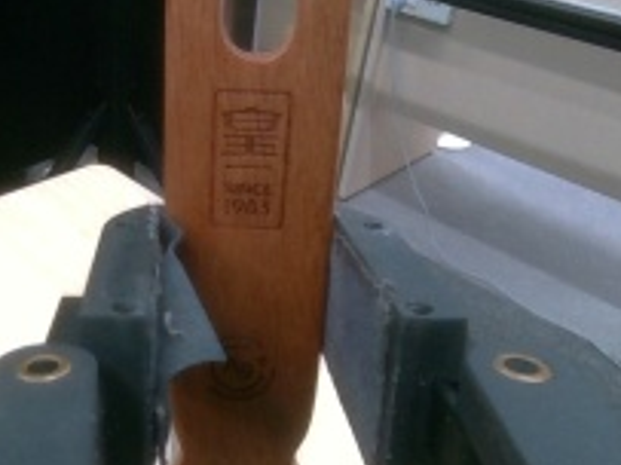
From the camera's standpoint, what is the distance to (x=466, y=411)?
0.073m

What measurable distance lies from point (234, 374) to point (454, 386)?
0.035 meters

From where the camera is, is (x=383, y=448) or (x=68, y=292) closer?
(x=383, y=448)

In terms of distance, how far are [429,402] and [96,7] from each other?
1.418 m

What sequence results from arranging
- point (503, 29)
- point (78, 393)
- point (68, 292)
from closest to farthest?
point (78, 393) → point (68, 292) → point (503, 29)

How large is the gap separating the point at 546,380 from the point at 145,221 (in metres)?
0.054

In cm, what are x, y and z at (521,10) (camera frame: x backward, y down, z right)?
(-109.2, -34.2, 31.6)

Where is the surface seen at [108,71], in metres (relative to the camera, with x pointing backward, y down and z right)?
(-1.441, -0.364, -0.455)

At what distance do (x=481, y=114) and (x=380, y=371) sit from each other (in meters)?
1.658

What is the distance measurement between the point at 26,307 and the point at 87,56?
0.967 metres

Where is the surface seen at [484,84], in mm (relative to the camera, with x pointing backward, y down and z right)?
(-1632, -344, 390)

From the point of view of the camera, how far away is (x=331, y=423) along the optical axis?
520mm

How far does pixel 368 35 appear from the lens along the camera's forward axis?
1.712 m

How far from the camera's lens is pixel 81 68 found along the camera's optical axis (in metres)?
1.372

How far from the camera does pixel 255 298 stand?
97 millimetres

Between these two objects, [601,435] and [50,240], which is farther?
[50,240]

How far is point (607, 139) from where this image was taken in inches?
60.98

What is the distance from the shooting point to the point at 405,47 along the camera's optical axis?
5.532ft

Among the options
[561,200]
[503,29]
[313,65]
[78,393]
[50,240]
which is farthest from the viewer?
[561,200]

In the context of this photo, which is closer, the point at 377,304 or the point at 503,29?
the point at 377,304

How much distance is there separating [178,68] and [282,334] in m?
0.041

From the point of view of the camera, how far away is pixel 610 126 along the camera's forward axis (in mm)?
1537

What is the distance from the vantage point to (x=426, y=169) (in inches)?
89.48
